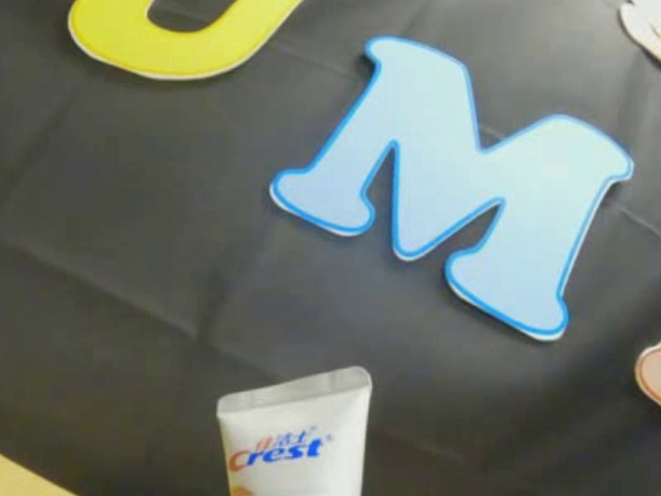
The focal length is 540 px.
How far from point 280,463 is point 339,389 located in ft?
0.077

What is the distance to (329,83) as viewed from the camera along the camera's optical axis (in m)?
0.677

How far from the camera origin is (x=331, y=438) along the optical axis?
0.107 m

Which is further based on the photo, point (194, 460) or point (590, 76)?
point (590, 76)

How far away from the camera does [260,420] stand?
0.111 m

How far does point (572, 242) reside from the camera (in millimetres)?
668

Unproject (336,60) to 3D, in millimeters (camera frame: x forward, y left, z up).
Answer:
(685, -11, 295)

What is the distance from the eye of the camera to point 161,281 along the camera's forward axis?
0.606m

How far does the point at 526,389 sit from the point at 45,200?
2.213ft

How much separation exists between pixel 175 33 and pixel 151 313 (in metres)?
0.438

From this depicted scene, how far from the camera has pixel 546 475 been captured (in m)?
0.619

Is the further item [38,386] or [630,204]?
[630,204]

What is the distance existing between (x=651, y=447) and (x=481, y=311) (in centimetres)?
38.6

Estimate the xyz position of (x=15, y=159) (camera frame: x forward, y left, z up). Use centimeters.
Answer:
(60.2, 40.1, 15.8)

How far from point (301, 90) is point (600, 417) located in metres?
0.645

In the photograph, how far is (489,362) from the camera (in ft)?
2.084

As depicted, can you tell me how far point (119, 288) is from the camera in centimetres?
59.7

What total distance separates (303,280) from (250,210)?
11.5 cm

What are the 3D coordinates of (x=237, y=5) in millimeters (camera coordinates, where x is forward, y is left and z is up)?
(681, 122, 406)

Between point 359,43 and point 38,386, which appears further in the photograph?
point 359,43

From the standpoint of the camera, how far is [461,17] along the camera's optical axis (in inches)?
28.44
